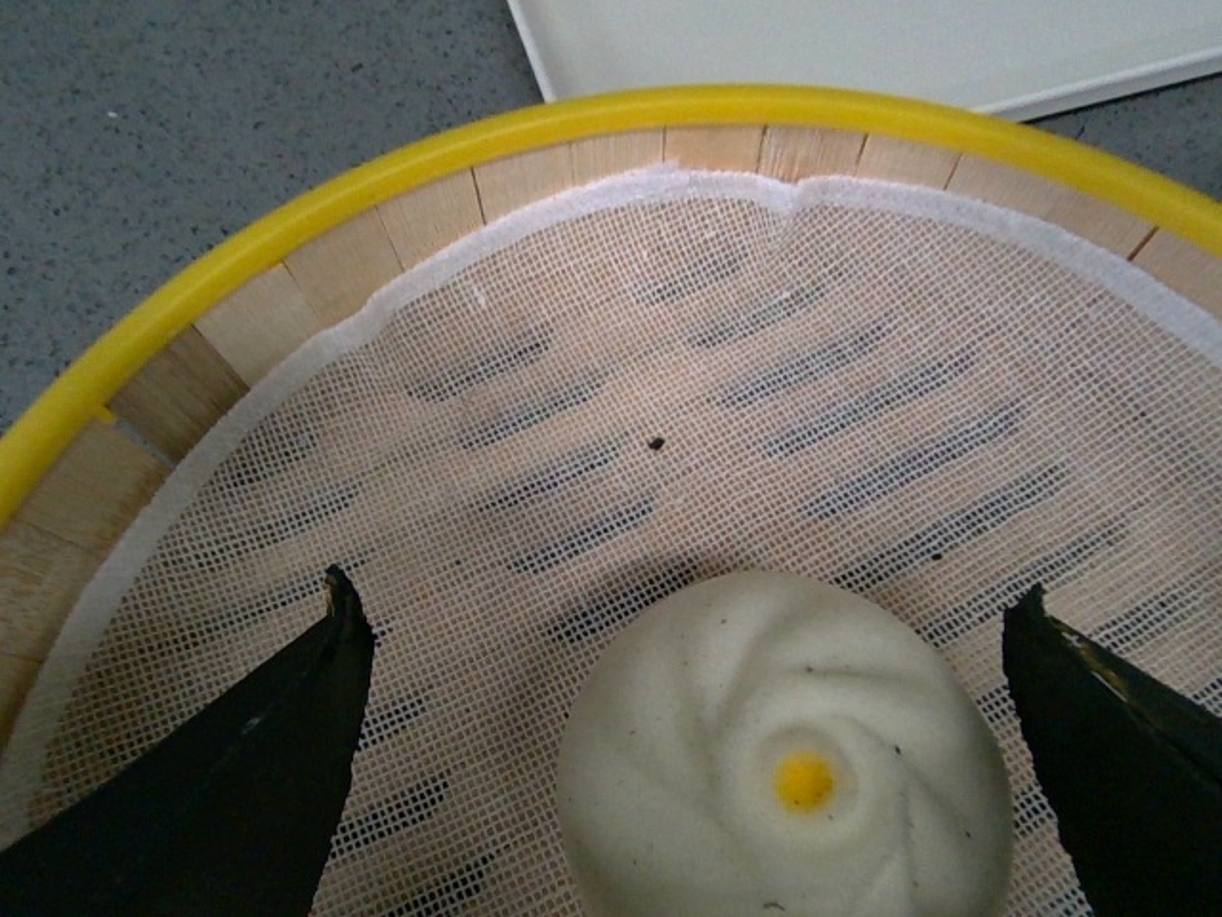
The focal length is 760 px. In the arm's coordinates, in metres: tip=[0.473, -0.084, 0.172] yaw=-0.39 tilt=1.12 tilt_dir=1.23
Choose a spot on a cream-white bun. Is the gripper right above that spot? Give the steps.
Cream-white bun: pixel (783, 772)
Where the gripper would land: (676, 630)
Offset right in the picture ≈ 0.011 m
Offset up in the picture ≈ -0.021 m
Picture right, in the arm's axes = (cos(yaw), sin(yaw)) = (cos(-0.39), sin(-0.39)) = (0.925, -0.380)
Picture up, in the arm's axes = (-sin(yaw), cos(yaw)) = (0.380, 0.925)
Move = offset right · picture right + offset up · picture up = 0.011 · (0.925, -0.380) + (-0.021) · (0.380, 0.925) = (0.002, -0.024) m
Target = tip + move = (0.473, -0.084) + (0.002, -0.024) = (0.475, -0.108) m
Length of the move = √(0.002² + (-0.024)²) = 0.024 m
Lined up (within 0.02 m)? 0.024 ≥ 0.02, so no
